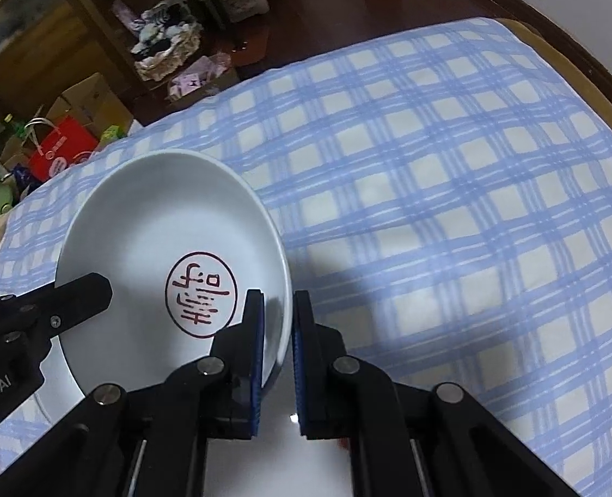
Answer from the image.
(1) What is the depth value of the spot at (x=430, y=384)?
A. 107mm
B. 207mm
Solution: B. 207mm
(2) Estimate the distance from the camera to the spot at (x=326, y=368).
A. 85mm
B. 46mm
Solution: A. 85mm
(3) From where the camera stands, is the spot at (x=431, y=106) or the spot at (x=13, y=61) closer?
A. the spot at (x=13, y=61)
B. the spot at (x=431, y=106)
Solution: B. the spot at (x=431, y=106)
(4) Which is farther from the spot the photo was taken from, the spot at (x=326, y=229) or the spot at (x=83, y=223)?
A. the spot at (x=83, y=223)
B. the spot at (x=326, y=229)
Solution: B. the spot at (x=326, y=229)
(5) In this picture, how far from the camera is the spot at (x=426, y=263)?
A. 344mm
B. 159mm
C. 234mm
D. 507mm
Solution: C. 234mm
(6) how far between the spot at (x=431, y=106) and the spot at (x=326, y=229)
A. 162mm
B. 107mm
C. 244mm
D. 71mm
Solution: A. 162mm
